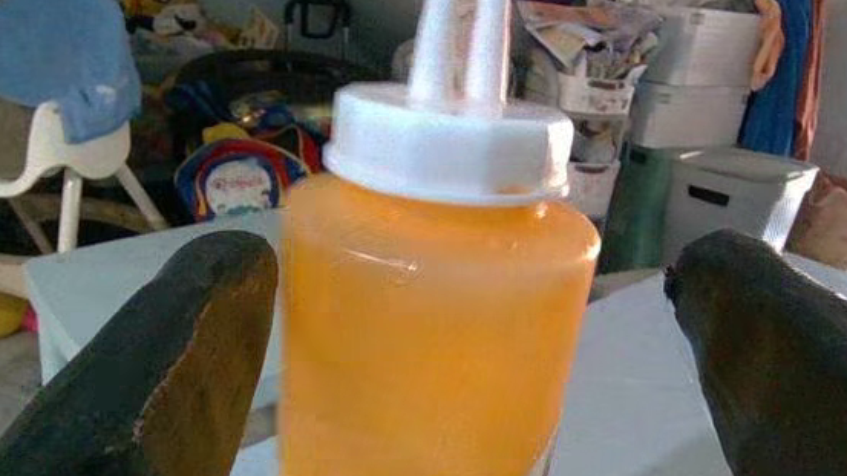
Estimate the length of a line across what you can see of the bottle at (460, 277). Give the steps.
Real size ~ 4.9 cm
Endpoints: (284, 273), (592, 280)
Size in pixels = sqrt((592 - 284)**2 + (280 - 273)**2) = 308 px
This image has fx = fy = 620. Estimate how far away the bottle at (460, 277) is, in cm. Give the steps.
Distance = focal length * real size / size in pixels = 620 * 4.9 / 308 = 9.9 cm
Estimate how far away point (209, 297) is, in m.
0.074
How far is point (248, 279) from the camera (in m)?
0.085
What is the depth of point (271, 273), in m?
0.096
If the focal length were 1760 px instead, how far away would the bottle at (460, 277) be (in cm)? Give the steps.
Distance = focal length * real size / size in pixels = 1760 * 4.9 / 308 = 28.0 cm
